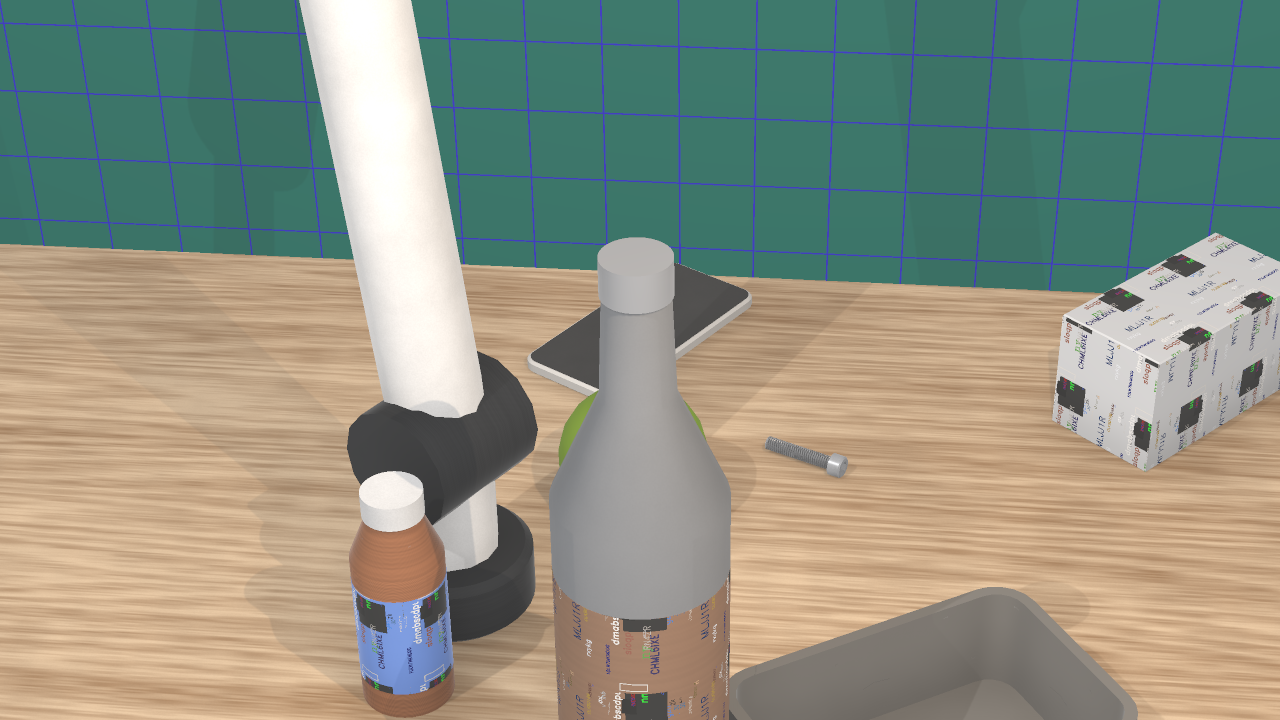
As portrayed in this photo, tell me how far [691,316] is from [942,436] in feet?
0.606

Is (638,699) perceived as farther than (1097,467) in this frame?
No

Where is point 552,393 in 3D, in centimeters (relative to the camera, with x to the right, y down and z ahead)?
(-5.2, 2.0, 134.9)

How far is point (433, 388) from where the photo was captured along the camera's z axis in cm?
109.8

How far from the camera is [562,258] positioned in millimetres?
1712

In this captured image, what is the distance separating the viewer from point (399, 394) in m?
1.104

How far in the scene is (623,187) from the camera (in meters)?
1.673

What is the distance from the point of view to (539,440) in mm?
1309

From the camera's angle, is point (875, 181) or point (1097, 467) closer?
point (1097, 467)

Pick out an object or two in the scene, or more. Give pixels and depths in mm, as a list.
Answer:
- bolt (809, 456): 1278 mm
- box (1171, 352): 1243 mm

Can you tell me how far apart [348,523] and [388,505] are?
0.638 ft

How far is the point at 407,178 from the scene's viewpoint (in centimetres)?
104.9

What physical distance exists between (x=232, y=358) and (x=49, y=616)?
0.249 metres

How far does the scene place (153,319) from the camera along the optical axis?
1.424m

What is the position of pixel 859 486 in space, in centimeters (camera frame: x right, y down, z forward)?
(12.2, 7.0, 126.7)

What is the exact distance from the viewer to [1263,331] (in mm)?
1297

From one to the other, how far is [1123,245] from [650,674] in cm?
80.7

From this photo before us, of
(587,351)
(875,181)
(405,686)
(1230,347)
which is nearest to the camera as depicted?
(405,686)
